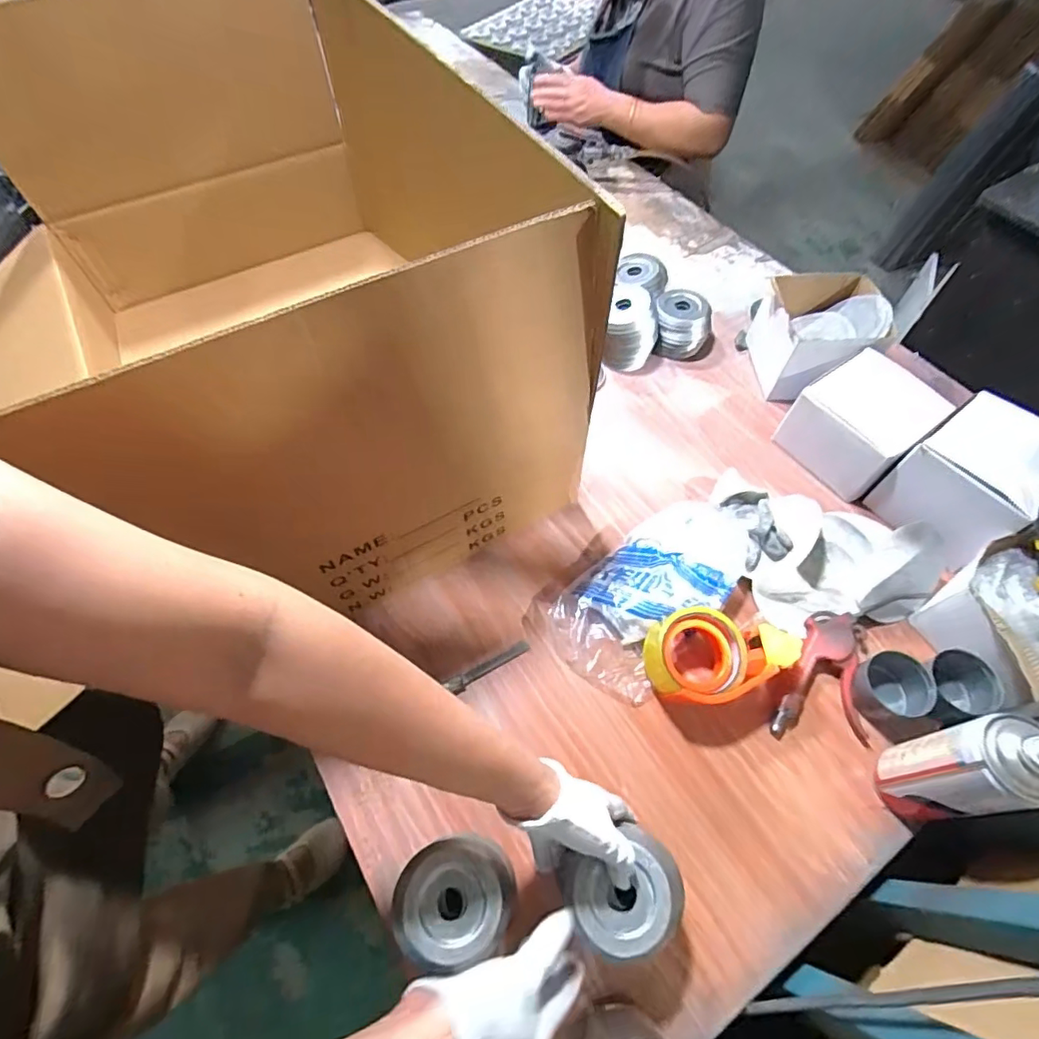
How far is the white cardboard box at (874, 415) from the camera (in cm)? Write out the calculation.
Opposite edges: (806, 470), (906, 370)
Actual size across the view ≈ 17.9 cm
Apparent size = sqrt((906 - 806)^2 + (470 - 370)^2) = 141 px
Focal length ≈ 560 px
Distance from the camera = focal length * actual size / apparent size = 560 * 17.9 / 141 = 71.1 cm
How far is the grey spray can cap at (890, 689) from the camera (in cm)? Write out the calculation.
Opposite edges: (853, 686), (936, 686)
Actual size across the view ≈ 8.5 cm
Apparent size = 936 - 853 = 83 px
Distance from the camera = focal length * actual size / apparent size = 560 * 8.5 / 83 = 57.3 cm
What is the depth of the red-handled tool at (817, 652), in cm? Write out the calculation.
Opposite edges: (853, 619), (854, 736)
Actual size across the view ≈ 12.4 cm
Apparent size = sqrt((854 - 853)^2 + (736 - 619)^2) = 117 px
Distance from the camera = focal length * actual size / apparent size = 560 * 12.4 / 117 = 59.4 cm
